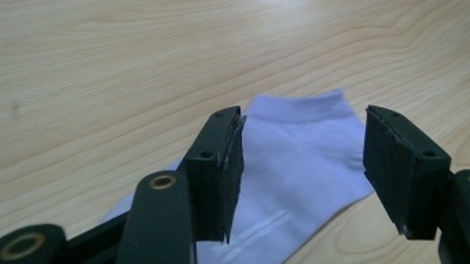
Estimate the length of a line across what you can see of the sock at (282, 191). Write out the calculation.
True span: about 9.4 cm
Edge pixels: (277, 98), (286, 259)
Span in the image = sqrt((286 - 277)^2 + (259 - 98)^2) = 161 px
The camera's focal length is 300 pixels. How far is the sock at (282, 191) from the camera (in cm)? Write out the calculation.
Depth = focal length * true span / span in the image = 300 * 9.4 / 161 = 17.5 cm
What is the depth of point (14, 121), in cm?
18.8
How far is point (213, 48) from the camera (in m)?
0.232
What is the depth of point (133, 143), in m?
0.186
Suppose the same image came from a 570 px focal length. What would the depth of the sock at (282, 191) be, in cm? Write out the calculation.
Depth = focal length * true span / span in the image = 570 * 9.4 / 161 = 33.3 cm
